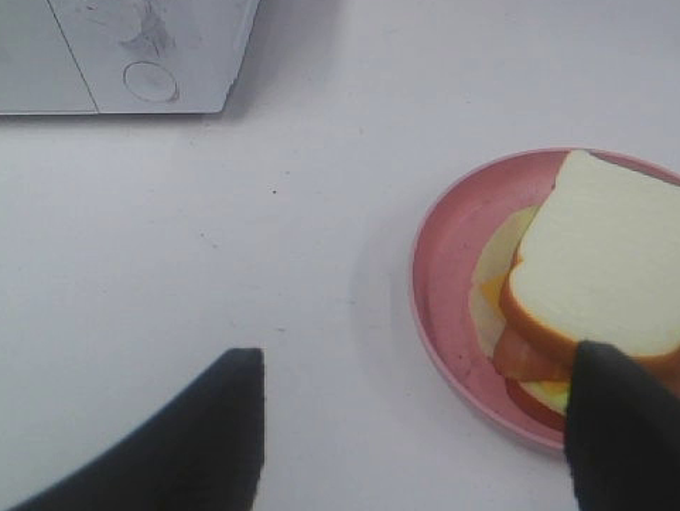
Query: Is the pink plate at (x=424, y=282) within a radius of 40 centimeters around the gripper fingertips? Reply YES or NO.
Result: YES
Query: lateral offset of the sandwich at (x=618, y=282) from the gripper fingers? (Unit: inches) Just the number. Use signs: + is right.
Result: 4.4
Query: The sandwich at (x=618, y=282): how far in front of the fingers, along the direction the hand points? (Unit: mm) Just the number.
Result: 227
